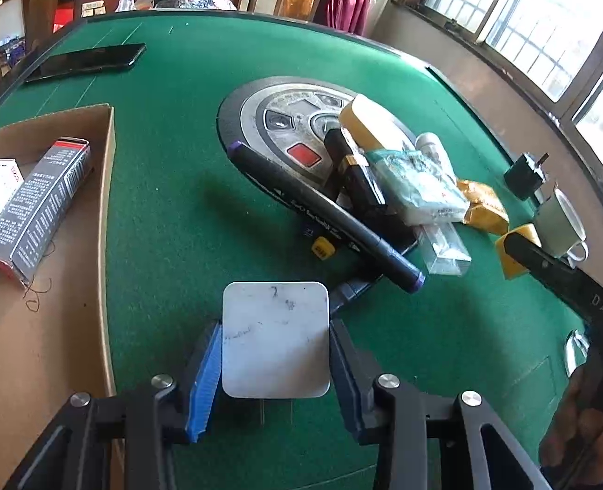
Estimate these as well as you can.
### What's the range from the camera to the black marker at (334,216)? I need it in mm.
Depth: 160mm.

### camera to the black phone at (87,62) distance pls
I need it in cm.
Looks like 21.4cm.

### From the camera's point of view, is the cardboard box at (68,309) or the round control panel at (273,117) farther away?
The round control panel lies farther out.

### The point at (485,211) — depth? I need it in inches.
Around 9.0in.

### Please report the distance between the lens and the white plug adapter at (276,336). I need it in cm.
That's 10.3cm.

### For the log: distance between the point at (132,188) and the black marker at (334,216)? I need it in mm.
Around 127mm.

